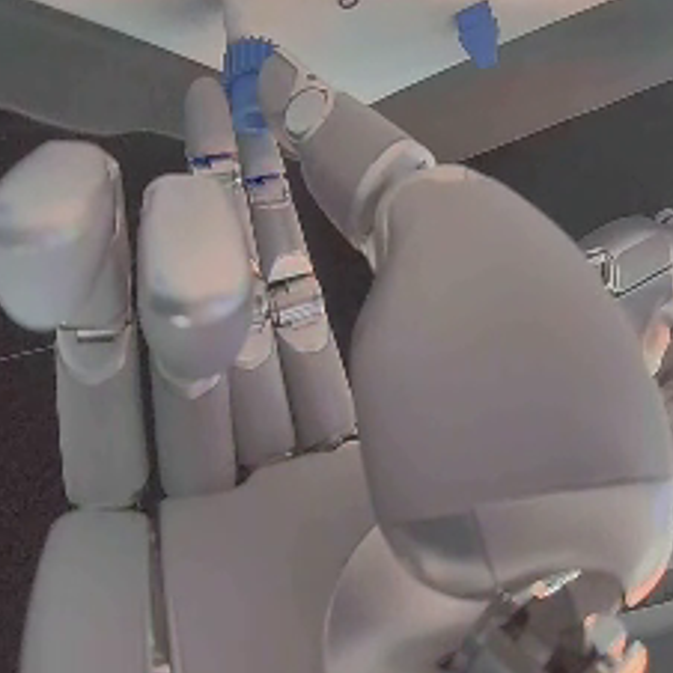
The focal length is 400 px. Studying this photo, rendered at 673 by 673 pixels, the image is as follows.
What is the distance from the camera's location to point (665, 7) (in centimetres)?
18.9

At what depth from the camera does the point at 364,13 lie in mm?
155

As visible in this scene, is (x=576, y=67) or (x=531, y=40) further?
(x=576, y=67)

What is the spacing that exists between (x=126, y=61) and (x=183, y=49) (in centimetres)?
2.6

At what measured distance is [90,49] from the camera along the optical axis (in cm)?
12.4

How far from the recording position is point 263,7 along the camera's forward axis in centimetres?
13.4

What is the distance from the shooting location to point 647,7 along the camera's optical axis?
0.188 meters

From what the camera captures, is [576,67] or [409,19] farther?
[576,67]

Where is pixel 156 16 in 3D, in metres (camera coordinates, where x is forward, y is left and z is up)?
(0.119, 0.070, 0.090)

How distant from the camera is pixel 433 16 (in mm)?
169

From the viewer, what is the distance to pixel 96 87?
0.498 ft

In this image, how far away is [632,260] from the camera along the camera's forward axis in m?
0.166

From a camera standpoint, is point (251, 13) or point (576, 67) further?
point (576, 67)

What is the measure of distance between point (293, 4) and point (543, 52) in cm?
21.6

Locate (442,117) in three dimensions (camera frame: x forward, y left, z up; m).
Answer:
(0.348, -0.101, 0.165)

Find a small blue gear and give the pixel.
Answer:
(248, 67)
